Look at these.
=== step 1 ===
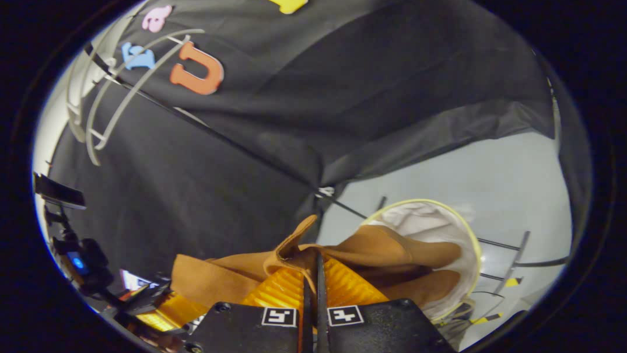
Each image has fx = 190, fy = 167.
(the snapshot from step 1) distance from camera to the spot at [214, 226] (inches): 41.9
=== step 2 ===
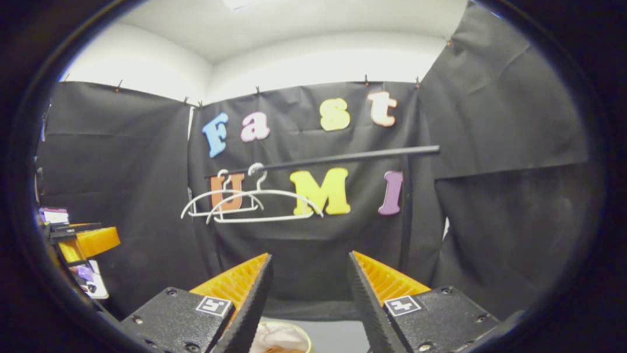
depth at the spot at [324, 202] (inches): 41.0
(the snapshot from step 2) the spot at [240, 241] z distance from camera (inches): 42.9
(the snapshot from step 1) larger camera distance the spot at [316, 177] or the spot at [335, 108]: spot at [316, 177]
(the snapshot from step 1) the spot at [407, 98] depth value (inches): 25.8
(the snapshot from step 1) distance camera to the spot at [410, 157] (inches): 38.4
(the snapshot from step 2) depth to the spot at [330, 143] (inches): 42.5
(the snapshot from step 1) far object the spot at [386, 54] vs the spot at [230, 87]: spot at [230, 87]
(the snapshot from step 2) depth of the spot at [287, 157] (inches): 43.1
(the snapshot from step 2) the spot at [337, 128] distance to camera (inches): 42.5
